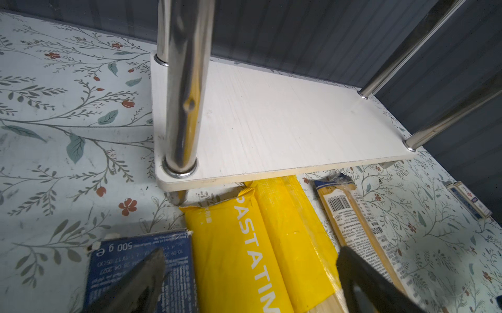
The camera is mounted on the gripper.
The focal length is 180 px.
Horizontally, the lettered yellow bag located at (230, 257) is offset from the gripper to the left.
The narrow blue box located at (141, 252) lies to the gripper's left.
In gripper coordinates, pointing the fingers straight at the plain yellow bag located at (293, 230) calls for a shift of 5.0 cm right and 7.8 cm down.
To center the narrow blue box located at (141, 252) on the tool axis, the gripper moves 8.6 cm left and 3.8 cm down.
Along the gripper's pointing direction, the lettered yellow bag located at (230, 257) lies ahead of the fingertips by 4.5 cm.
